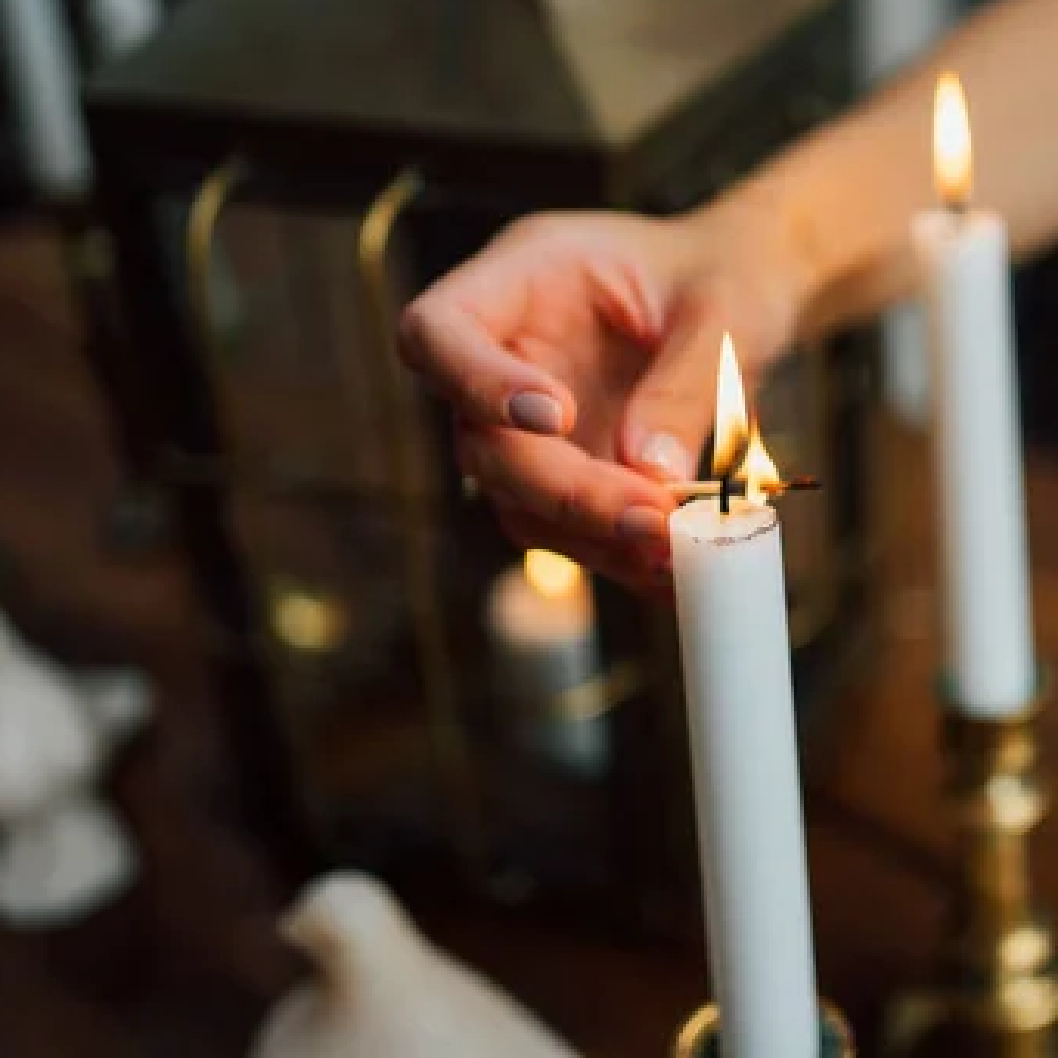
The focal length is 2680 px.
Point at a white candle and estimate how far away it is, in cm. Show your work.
Pixel: (975, 429)
Edge pixels: (950, 76), (994, 715)
Apparent size = sqrt((994 - 950)**2 + (715 - 76)**2) = 641 px
Physical size ~ 15.6 cm
Depth = focal length * physical size / apparent size = 2680 * 15.6 / 641 = 65.2 cm
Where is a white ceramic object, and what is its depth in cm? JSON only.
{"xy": [29, 767], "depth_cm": 82.3}
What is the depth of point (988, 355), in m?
0.640
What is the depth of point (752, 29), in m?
0.777
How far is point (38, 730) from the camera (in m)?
0.827
